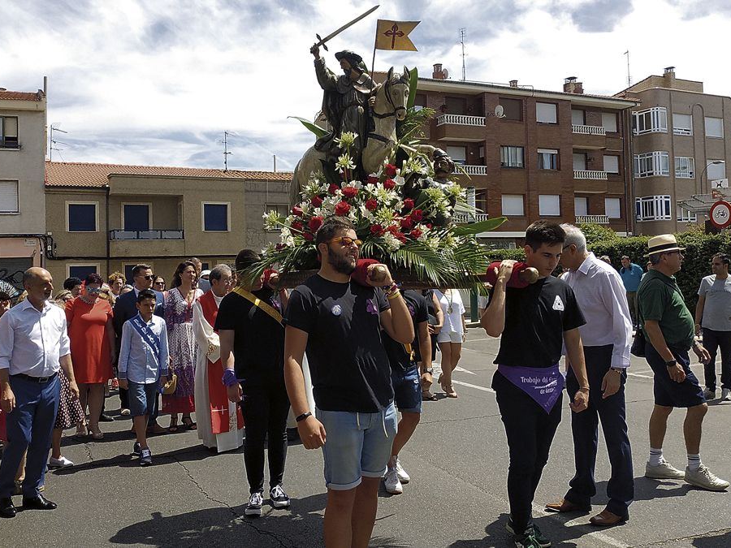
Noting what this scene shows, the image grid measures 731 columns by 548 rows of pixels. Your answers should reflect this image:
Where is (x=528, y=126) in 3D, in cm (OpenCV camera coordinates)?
(928, -842, 3889)

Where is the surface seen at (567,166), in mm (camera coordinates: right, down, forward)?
(11893, -6363, 40182)

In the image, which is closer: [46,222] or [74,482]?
[74,482]

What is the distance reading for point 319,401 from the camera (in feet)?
11.7

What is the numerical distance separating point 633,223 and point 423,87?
16833 mm

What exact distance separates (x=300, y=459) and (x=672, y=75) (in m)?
45.9

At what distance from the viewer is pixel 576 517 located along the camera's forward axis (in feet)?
15.7

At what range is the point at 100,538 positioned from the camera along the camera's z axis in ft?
15.2

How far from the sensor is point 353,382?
352 centimetres

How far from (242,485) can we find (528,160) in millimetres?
35938

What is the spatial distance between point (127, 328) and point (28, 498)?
2.24 meters

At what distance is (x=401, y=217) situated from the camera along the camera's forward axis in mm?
4732

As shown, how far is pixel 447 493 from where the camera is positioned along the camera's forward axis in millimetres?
5385

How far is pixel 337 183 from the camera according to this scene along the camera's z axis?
5.49m

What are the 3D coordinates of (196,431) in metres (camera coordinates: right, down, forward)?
(-2.00, 1.87, 8.13)

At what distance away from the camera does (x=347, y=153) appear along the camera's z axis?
5404 mm

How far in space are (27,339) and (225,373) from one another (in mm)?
1524

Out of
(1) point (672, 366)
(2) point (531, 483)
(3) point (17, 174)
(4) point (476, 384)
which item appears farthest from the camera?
(3) point (17, 174)

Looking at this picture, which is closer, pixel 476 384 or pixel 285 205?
pixel 476 384

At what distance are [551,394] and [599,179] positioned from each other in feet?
130

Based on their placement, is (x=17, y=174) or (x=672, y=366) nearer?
(x=672, y=366)

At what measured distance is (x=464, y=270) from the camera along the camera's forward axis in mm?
4385

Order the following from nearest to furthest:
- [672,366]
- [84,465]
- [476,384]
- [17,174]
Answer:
[672,366], [84,465], [476,384], [17,174]
